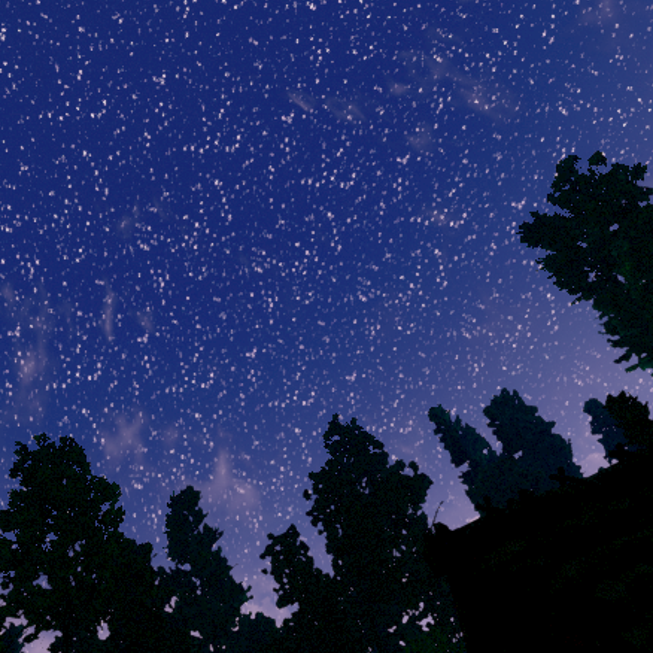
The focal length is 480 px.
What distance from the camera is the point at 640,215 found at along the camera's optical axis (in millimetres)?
71849

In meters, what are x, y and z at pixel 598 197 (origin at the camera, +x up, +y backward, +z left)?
(20.38, -82.43, -44.63)

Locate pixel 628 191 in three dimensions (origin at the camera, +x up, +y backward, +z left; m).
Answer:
(19.86, -76.85, -46.08)

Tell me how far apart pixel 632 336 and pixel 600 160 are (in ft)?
93.3

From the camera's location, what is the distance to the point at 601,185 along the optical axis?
3136 inches

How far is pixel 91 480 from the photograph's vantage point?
5719 centimetres

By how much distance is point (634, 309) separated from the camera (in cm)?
7884

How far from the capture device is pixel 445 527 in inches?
355

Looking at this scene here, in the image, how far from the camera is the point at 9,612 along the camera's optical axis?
143 ft

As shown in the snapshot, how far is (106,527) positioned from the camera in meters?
53.9

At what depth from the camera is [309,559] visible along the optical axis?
65.3 metres

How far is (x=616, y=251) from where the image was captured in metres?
75.8

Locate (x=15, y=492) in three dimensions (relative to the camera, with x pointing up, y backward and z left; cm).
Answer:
(-1917, -5170, 3541)
